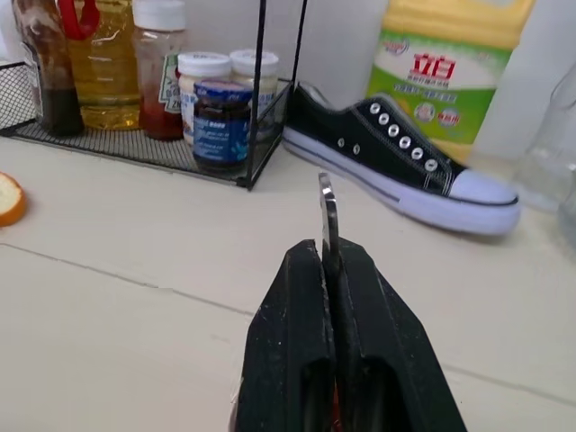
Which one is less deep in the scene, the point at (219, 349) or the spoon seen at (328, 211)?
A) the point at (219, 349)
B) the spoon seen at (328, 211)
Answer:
B
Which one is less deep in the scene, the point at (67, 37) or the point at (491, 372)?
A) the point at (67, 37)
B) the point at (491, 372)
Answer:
B
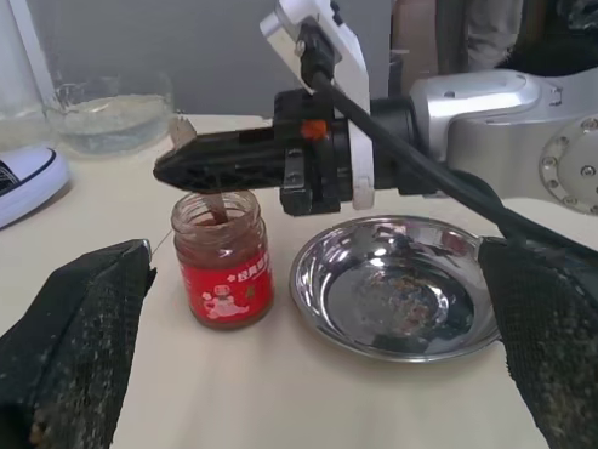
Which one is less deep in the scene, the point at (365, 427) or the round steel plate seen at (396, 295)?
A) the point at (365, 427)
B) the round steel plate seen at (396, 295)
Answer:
A
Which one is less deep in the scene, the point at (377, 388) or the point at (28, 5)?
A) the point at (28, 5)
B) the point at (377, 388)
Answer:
B
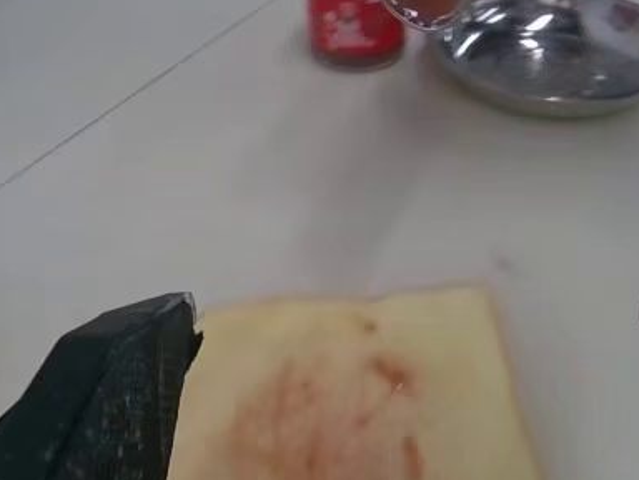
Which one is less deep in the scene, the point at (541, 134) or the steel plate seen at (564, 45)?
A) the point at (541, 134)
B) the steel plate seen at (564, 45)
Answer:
A
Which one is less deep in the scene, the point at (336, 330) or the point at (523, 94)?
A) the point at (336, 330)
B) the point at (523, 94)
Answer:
A
